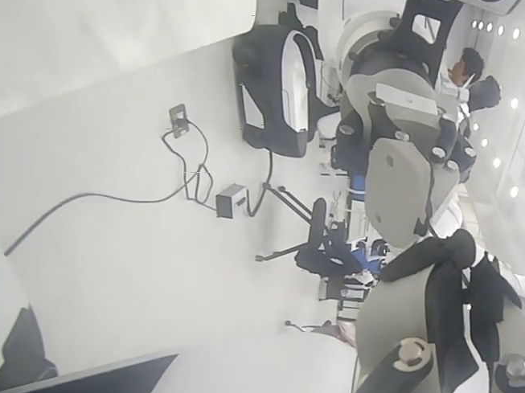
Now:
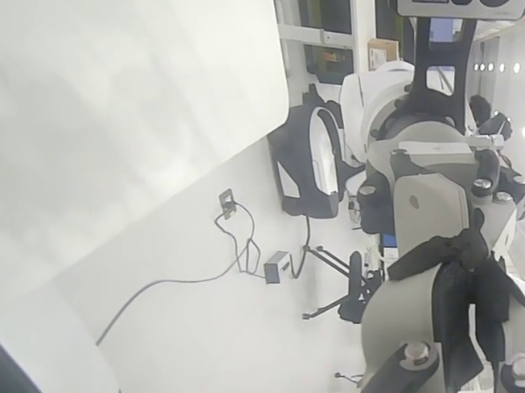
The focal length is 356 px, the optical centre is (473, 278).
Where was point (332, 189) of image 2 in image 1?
[301, 126]
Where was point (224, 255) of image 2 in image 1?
[170, 177]
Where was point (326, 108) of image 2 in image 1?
[304, 33]
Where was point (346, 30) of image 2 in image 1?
out of view
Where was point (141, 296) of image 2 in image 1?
[66, 208]
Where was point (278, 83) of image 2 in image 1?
out of view
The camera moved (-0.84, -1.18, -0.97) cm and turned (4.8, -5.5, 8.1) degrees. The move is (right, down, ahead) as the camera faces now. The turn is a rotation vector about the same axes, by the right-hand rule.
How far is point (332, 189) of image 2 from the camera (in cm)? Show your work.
Same point in image 1: (301, 126)
Lens distortion: small
Without the rotation = (301, 126) rotated by (-4.8, 5.5, -8.1) degrees = (329, 187)
Shift in x = 329 − 332 = -3 px, too small to triangulate
Estimated depth ≈ 237.4 cm
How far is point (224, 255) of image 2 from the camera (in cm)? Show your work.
Same point in image 1: (170, 177)
Lens distortion: small
Without the rotation = (170, 177) rotated by (-4.8, 5.5, -8.1) degrees = (220, 252)
Shift in x = 220 − 224 = -4 px, too small to triangulate
Estimated depth ≈ 177.3 cm
